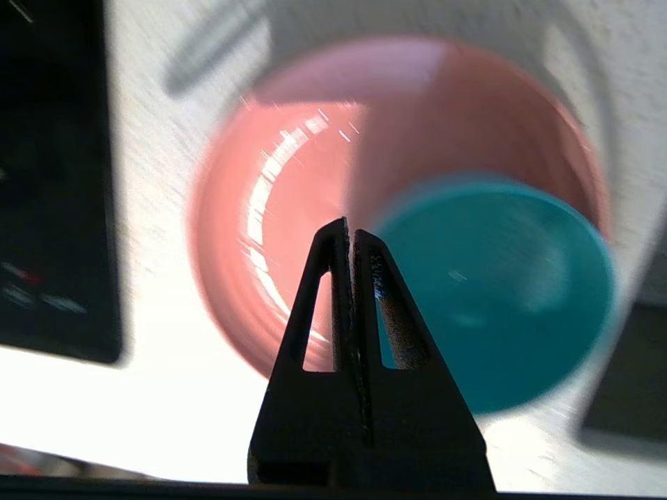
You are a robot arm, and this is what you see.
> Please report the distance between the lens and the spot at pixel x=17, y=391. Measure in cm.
30.2 cm
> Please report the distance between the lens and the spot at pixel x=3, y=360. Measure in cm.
29.2 cm
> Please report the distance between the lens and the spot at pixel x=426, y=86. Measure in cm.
20.9 cm
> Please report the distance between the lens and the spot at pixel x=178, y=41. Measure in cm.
21.1 cm
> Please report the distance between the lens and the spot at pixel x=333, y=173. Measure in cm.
23.0 cm
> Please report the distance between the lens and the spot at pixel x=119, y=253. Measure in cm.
25.7 cm
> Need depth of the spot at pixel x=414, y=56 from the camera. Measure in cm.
20.1 cm
